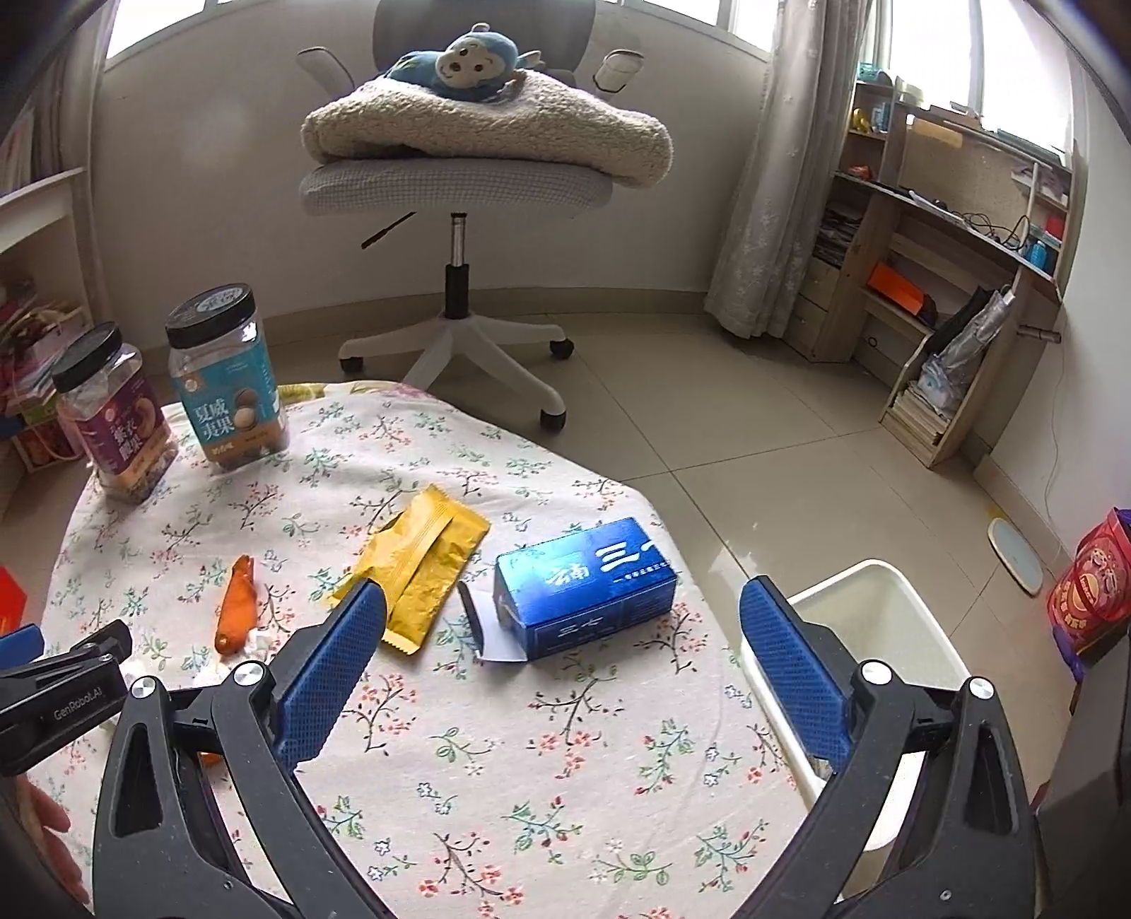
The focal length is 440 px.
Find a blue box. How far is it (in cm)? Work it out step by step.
Location: (587, 587)
Edges: (496, 614), (665, 558)
Span in pixels = √((665 - 496)² + (614 - 558)²) = 178 px
Actual span ≈ 11.5 cm
Depth = focal length × actual span / span in pixels = 440 × 11.5 / 178 = 28.4 cm
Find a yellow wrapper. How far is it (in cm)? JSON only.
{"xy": [421, 566], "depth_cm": 28.2}
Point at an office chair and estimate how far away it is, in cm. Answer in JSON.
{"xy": [460, 177], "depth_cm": 48.2}
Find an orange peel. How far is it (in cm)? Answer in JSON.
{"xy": [237, 609], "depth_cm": 22.1}
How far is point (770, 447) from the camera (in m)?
0.941
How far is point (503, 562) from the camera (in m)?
0.267
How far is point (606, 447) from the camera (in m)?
0.859
